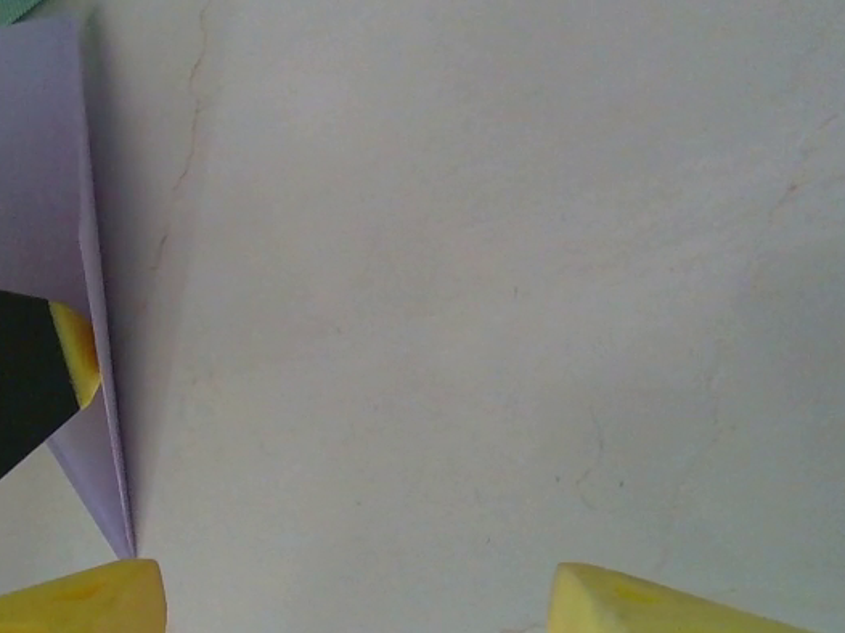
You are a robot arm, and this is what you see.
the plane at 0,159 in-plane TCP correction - Left 14.8 cm, up 3.2 cm
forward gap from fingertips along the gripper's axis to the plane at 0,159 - 20.0 cm
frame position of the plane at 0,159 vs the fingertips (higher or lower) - Higher
